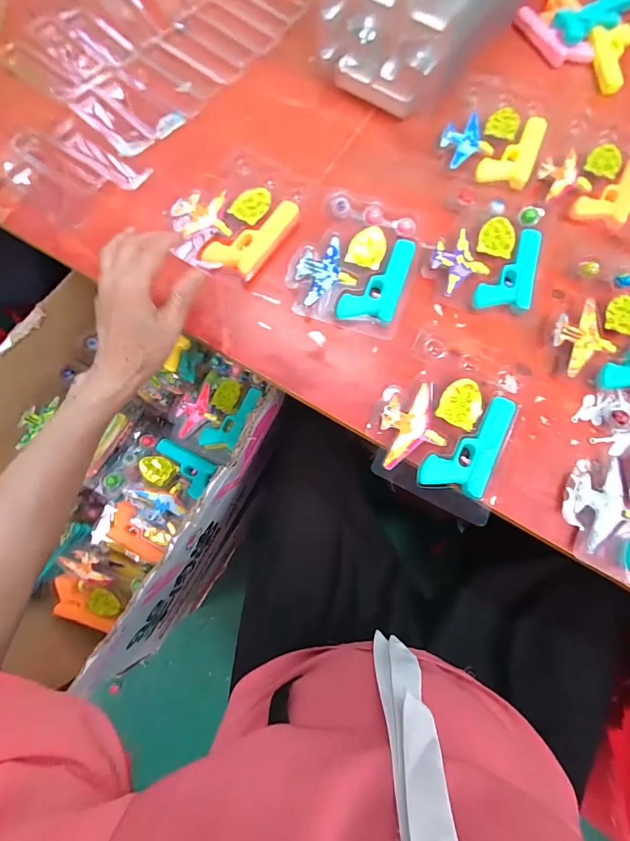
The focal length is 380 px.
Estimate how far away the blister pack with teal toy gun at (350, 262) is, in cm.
42.8
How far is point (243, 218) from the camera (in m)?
0.43
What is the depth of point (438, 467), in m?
0.37
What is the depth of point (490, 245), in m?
0.43
